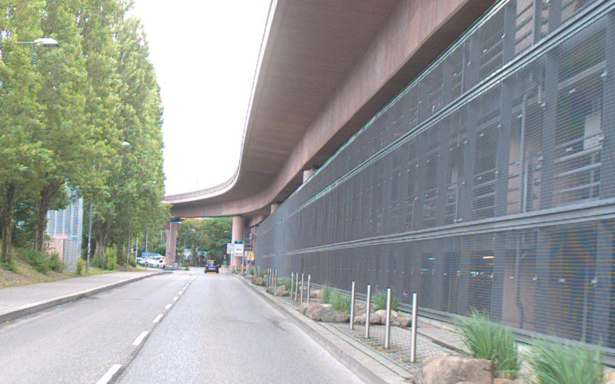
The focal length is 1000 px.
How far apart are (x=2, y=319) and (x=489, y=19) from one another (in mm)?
11667

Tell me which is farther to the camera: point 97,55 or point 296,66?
point 97,55

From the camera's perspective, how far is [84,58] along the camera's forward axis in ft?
193

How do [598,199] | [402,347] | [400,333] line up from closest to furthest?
[598,199] < [402,347] < [400,333]

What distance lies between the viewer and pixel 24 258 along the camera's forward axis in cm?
5751

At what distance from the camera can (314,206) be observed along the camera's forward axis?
54.5m

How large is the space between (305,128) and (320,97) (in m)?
14.1

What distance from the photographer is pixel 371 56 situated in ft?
134

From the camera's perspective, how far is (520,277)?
17.2 metres

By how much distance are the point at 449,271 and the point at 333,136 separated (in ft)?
104

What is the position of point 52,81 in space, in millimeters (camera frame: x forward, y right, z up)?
(47663, -12171, 5025)

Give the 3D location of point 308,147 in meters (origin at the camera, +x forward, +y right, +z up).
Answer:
(68.16, 0.01, 2.85)

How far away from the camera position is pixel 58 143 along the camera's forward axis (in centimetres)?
4749

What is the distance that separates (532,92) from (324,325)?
238 inches

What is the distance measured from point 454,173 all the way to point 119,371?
11.0 m

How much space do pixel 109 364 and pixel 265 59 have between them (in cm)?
3459

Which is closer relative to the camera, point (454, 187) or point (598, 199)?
point (598, 199)

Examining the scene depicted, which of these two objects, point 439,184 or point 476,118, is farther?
point 439,184

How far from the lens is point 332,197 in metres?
45.4

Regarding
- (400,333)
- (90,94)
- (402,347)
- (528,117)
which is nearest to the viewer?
(402,347)

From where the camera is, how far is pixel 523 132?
17.2m

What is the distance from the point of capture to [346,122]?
47.7 meters

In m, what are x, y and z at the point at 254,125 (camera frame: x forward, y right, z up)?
(72.75, -3.85, 4.60)
